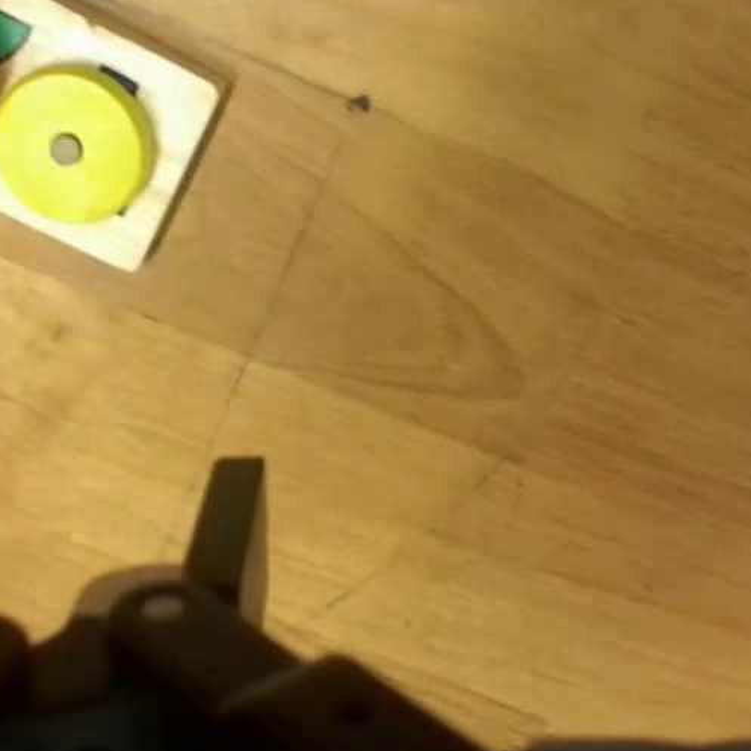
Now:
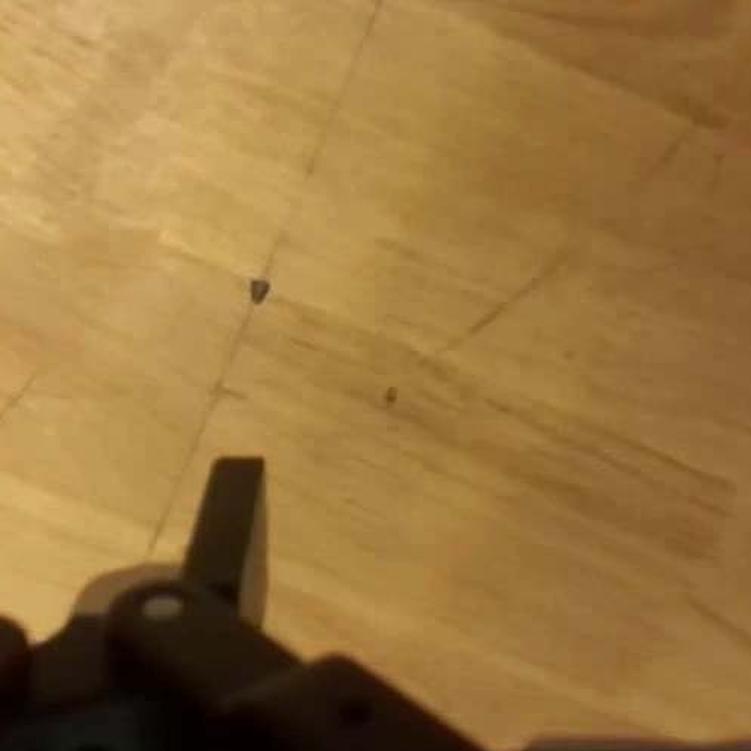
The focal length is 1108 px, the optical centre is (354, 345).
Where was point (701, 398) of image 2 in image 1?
[518, 656]
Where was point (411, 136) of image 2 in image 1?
[272, 466]
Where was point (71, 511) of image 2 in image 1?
hidden
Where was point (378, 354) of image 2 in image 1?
hidden
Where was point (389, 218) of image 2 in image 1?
hidden
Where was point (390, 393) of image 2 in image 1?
hidden
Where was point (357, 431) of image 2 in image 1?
hidden
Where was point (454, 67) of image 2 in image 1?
[304, 417]
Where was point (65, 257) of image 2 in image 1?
out of view
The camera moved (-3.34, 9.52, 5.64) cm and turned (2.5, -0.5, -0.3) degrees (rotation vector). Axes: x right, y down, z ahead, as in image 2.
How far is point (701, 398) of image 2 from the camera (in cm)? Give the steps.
Match in image 1: (518, 656)
Lens distortion: small
With the camera's turn undone = (518, 656) rotated by (-2.5, 0.5, 0.3) degrees = (528, 710)
Shift in y = 710 - 398 = 312 px
Pixels from centre = 710 - 345 = 365 px
Depth = (focal length * move down - pixels from centre * move ahead) / shift = (1108 * 9.52 - 365 * 5.64) / 312 = (10548.16 - 2058.6) / 312 = 8489.56 / 312 = 27.2 cm
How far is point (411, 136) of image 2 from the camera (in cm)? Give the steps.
Match in image 1: (272, 466)
Lens distortion: small
With the camera's turn undone = (272, 466) rotated by (-2.5, 0.5, 0.3) degrees = (281, 515)
Shift in y = 515 - 136 = 379 px
Pixels from centre = 515 - 345 = 170 px
Depth = (focal length * move down - pixels from centre * move ahead) / shift = (1108 * 9.52 - 170 * 5.64) / 379 = (10548.16 - 958.8) / 379 = 9589.36 / 379 = 25.3 cm
